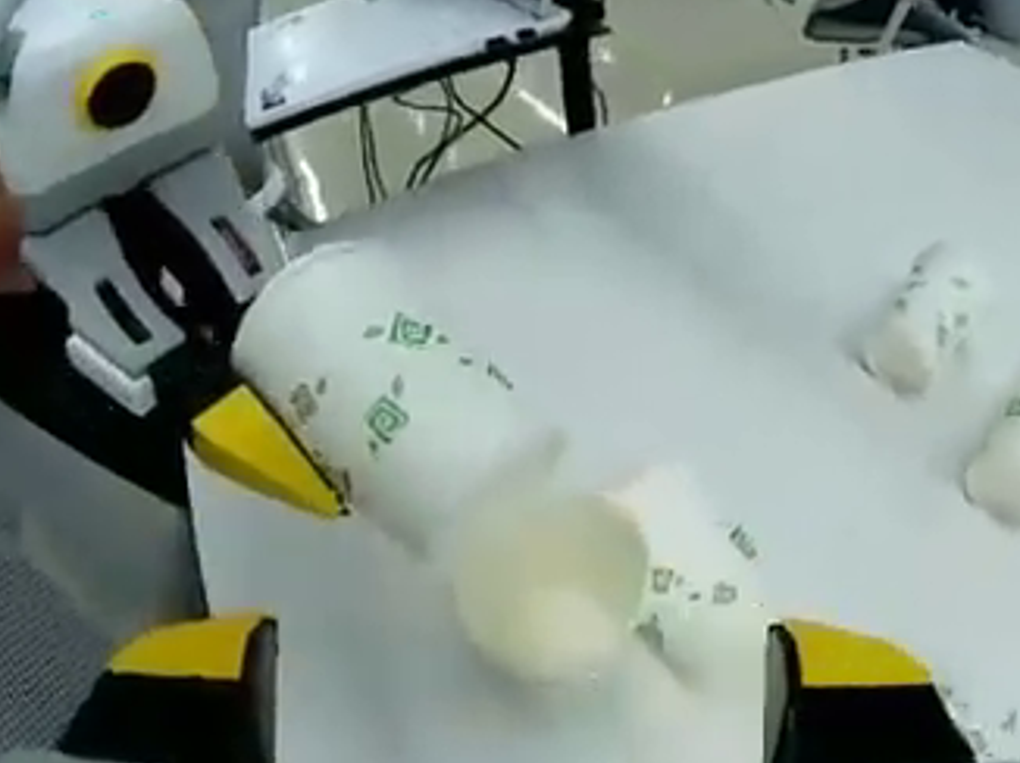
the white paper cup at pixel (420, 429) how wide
Approx. 5.2cm.

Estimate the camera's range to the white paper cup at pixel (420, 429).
Approx. 16.7cm.

